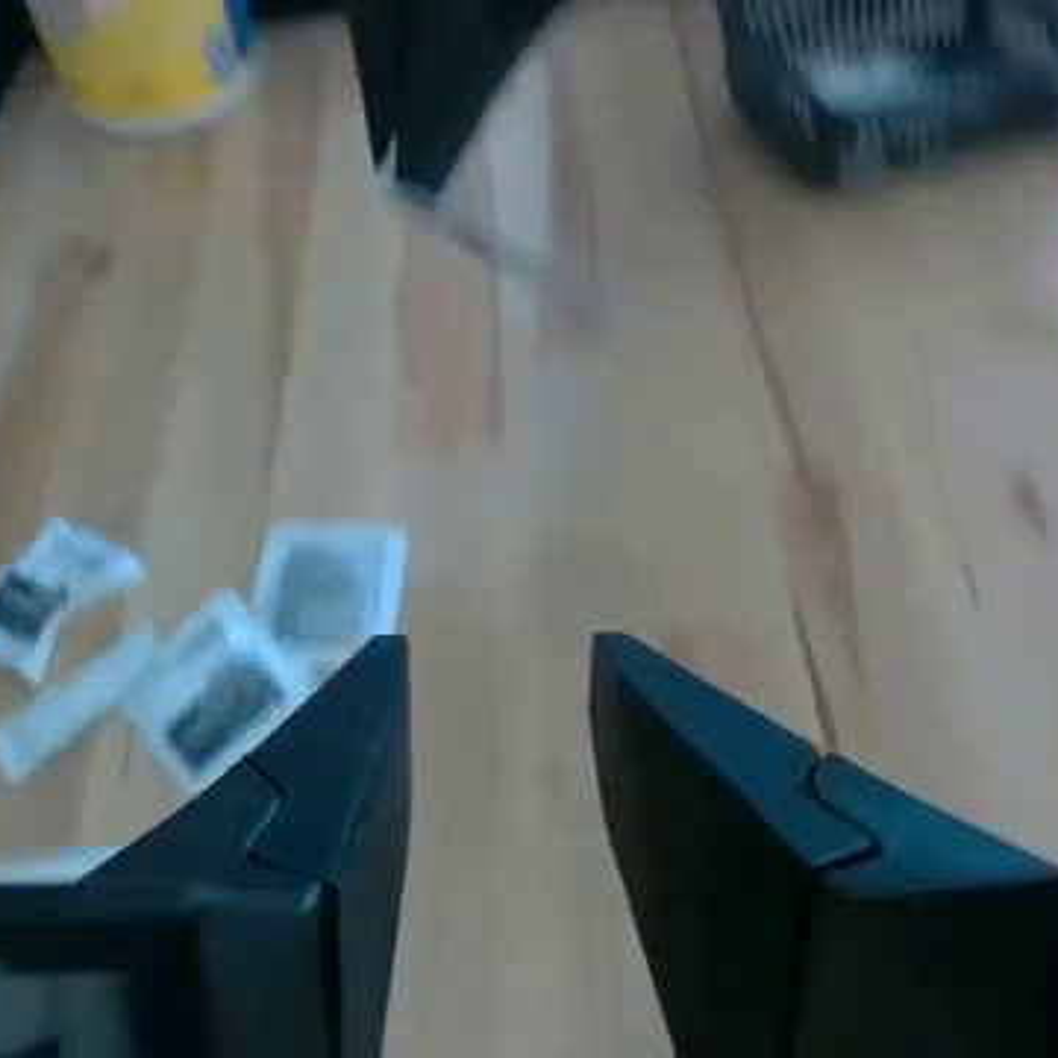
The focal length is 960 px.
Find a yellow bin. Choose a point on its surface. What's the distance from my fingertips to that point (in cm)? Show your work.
Where the fingertips would meet: pixel (524, 686), depth ≈ 10.9 cm
Yellow bin: pixel (151, 57), depth ≈ 47.0 cm
Forward = object depth - fingertip depth = 47.0 - 10.9 = 36.1 cm
Right of the fingertips ≈ -14.9 cm
Down from the fingertips ≈ -24.8 cm
Distance = sqrt(forward^2 + right^2 + down^2) = sqrt(36.1^2 + (-14.9)^2 + (-24.8)^2) = 46.3 cm
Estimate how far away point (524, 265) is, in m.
0.409
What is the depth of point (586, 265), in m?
0.404
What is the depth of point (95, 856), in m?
0.279
